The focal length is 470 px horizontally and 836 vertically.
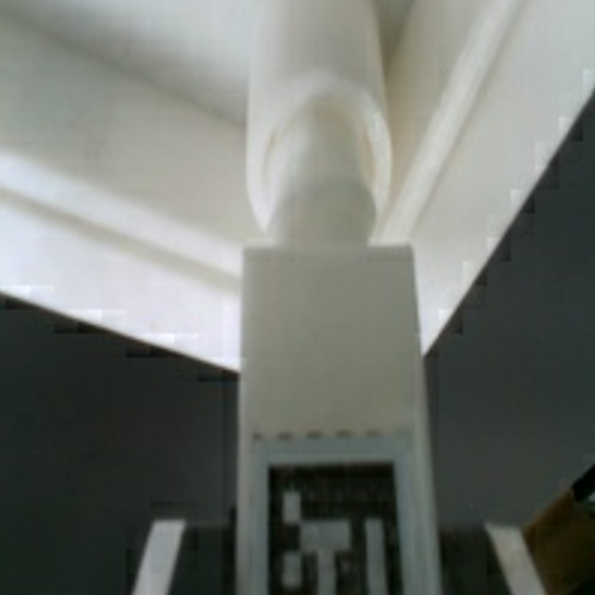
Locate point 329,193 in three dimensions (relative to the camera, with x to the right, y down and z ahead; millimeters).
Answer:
(5, -10, 81)

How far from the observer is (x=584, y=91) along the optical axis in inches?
3.78

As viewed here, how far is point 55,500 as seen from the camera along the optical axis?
0.247 metres

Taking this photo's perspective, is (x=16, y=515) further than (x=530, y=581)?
Yes

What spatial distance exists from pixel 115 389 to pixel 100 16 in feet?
0.354

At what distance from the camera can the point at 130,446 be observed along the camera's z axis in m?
0.222

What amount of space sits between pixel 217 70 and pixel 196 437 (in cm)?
12.2

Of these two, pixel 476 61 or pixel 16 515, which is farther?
pixel 16 515

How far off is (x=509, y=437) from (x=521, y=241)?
0.273 ft

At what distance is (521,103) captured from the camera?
0.098m

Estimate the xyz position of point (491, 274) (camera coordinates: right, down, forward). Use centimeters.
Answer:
(6.9, -0.5, 16.9)

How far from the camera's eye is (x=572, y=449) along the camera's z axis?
0.232 m

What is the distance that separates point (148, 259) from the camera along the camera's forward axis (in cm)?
11.6

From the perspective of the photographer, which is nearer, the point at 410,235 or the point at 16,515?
the point at 410,235

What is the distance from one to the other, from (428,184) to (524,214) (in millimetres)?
66

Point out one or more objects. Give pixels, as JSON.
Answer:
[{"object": "leg", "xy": [329, 350]}]

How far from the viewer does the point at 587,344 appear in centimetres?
19.1

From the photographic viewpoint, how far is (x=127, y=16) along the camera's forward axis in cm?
11.4
